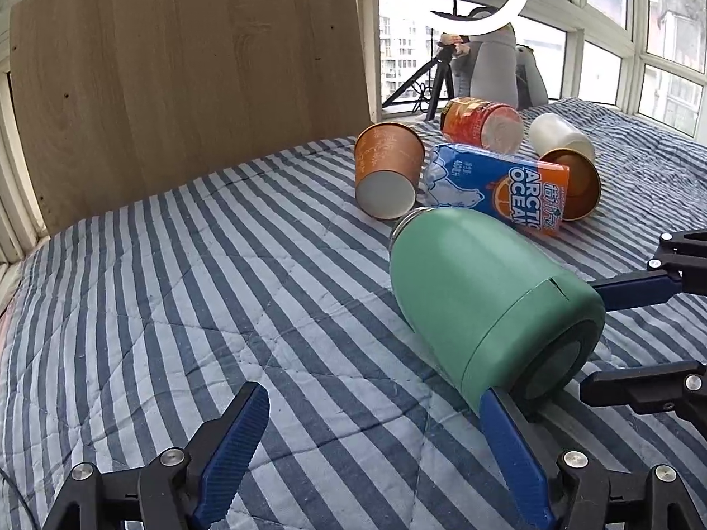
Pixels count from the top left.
- Depth reading at the wooden board located at column 166, row 65 (inches)? Format: JSON
- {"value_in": 12.7}
- Before I pick it up, is the orange paper cup located at column 389, row 153 wider than 1 in? Format: JSON
- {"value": true}
